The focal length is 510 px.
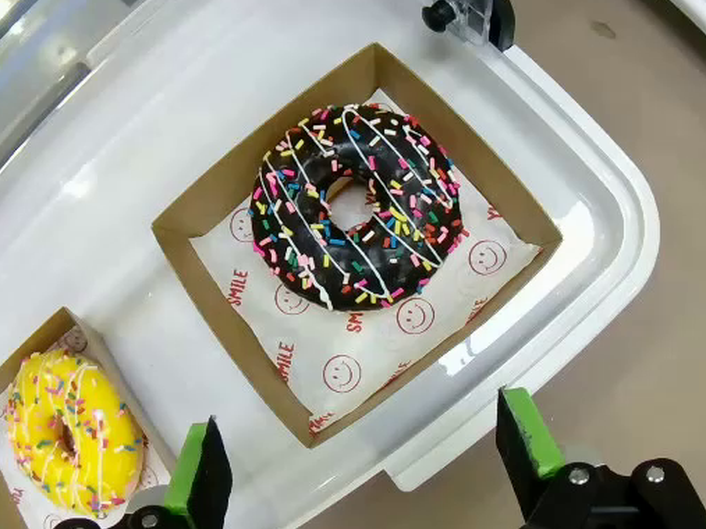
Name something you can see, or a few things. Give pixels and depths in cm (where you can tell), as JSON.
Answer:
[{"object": "chocolate sprinkle donut", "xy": [357, 206]}, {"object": "yellow sprinkle donut", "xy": [71, 433], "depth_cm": 21.9}]

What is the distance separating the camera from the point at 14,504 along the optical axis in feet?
0.824

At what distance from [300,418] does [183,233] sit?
4.23 inches

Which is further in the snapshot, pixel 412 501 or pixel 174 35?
pixel 174 35

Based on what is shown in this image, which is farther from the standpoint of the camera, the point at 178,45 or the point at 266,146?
the point at 178,45

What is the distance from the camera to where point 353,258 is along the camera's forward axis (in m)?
0.208

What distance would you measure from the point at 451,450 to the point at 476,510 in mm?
50

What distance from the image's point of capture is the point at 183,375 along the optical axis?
25.1cm

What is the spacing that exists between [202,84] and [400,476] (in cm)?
23.5

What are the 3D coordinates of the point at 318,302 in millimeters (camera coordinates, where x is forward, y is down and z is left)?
(218, 17, 15)

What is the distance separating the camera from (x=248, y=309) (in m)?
0.246

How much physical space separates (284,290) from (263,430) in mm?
72

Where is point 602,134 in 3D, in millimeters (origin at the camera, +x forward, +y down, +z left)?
(214, -61, -119)

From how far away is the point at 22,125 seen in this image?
0.879ft

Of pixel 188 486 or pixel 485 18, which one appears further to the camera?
pixel 485 18

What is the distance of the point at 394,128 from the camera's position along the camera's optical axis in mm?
211

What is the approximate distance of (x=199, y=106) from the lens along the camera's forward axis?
0.886 ft

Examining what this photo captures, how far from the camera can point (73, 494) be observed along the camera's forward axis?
0.713 ft
